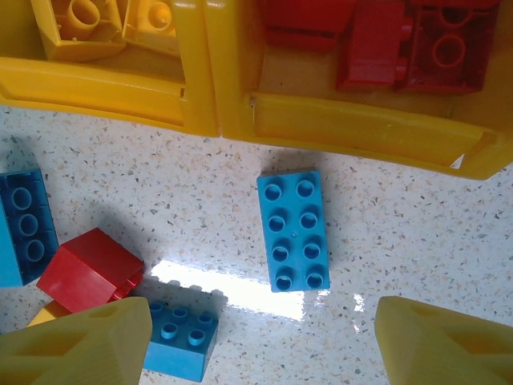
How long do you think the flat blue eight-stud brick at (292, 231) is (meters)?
about 0.063 meters
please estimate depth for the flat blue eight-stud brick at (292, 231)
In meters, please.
about 0.162 meters
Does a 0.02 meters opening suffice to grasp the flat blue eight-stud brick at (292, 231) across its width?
nope
